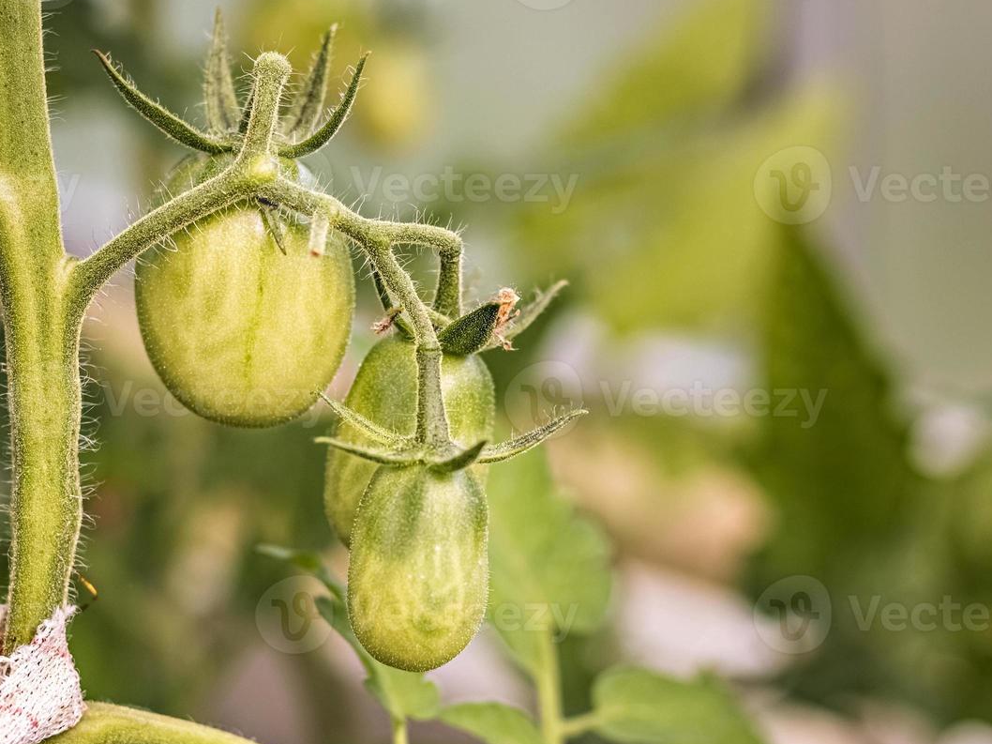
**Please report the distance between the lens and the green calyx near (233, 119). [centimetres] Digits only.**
32.4

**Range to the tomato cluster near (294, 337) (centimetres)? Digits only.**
31.2

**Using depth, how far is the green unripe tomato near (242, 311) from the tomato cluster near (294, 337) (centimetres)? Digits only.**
1.1

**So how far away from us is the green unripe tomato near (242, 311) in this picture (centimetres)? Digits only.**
30.8

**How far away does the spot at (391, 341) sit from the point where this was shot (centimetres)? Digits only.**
32.1

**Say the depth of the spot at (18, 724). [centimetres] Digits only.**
29.4

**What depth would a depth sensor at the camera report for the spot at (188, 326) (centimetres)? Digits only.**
31.1

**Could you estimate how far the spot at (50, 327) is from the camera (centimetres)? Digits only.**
29.7

